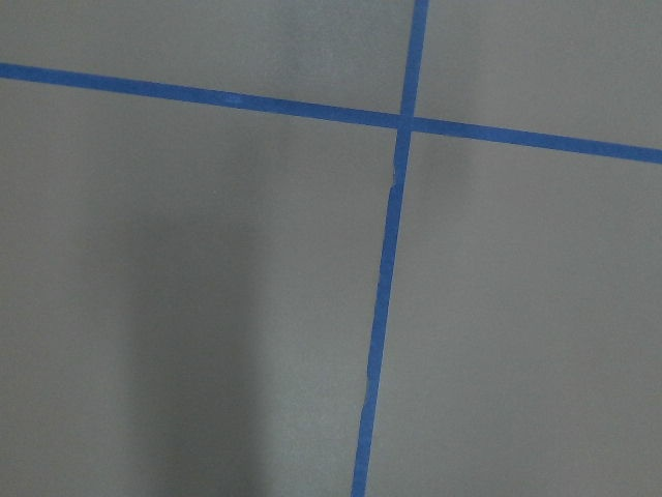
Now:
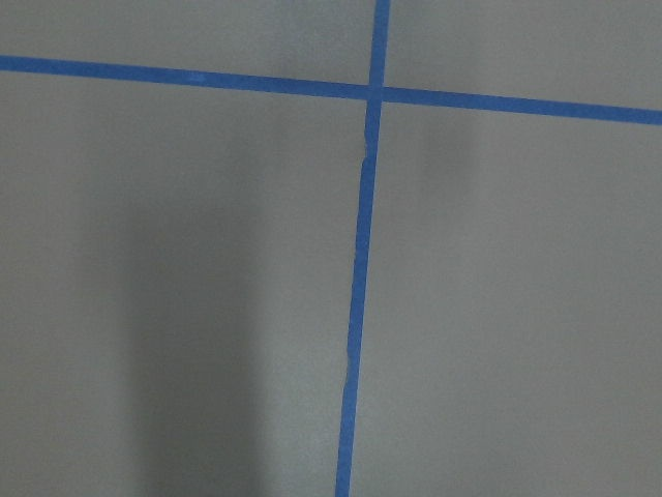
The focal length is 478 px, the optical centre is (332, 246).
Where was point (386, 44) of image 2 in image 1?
[418, 76]
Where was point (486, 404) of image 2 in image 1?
[499, 429]
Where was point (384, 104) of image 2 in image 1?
[414, 133]
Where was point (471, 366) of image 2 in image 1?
[486, 391]
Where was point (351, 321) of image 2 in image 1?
[372, 343]
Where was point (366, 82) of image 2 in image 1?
[398, 111]
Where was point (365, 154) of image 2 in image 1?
[393, 181]
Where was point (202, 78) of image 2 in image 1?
[238, 100]
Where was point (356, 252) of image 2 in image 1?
[380, 275]
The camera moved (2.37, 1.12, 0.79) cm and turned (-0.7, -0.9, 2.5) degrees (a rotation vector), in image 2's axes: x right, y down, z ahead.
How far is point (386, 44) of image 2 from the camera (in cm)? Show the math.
Same point in image 1: (418, 76)
Lens distortion: small
Corrected for the turn = (418, 76) rotated by (0.7, 0.9, -2.5) degrees = (418, 65)
Disparity in x = 418 − 386 = 32 px
Pixels from centre = 418 − 332 = 86 px
Depth = (focal length × move right − pixels from centre × move ahead) / disparity = (478 × 2.37 − 86 × 0.79) / 32 = (1132.86 − 67.94) / 32 = 1064.92 / 32 = 33.3 cm
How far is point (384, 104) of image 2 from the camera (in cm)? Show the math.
Same point in image 1: (414, 133)
Lens distortion: small
Corrected for the turn = (414, 133) rotated by (0.7, 0.9, -2.5) degrees = (417, 123)
Disparity in x = 417 − 384 = 33 px
Pixels from centre = 417 − 332 = 85 px
Depth = (focal length × move right − pixels from centre × move ahead) / disparity = (478 × 2.37 − 85 × 0.79) / 33 = (1132.86 − 67.15) / 33 = 1065.71 / 33 = 32.3 cm
